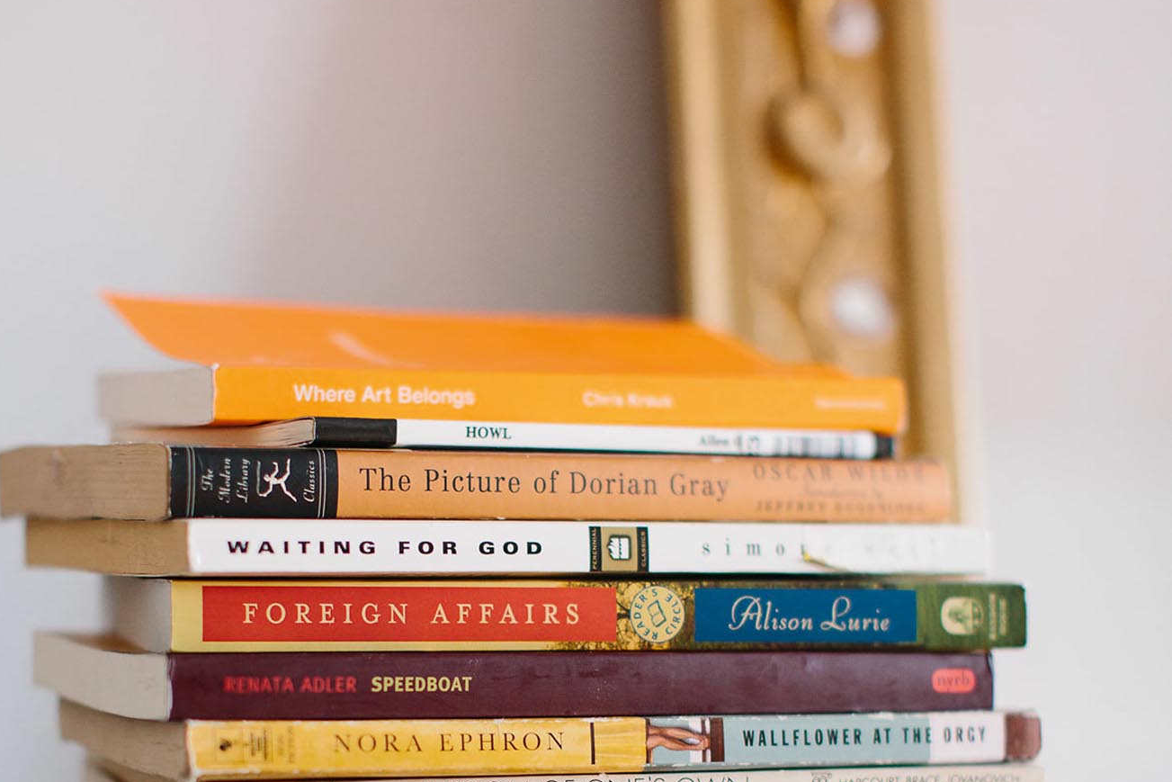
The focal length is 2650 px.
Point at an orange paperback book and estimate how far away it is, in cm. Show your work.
Location: (472, 371)
Edge pixels: (105, 376), (899, 392)
Size in pixels = √((899 - 105)² + (392 - 376)²) = 794 px
True size ≈ 18.7 cm
Depth = focal length · true size / size in pixels = 2650 · 18.7 / 794 = 62.4 cm
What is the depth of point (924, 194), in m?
0.796
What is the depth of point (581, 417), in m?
0.605
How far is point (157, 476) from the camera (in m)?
0.572
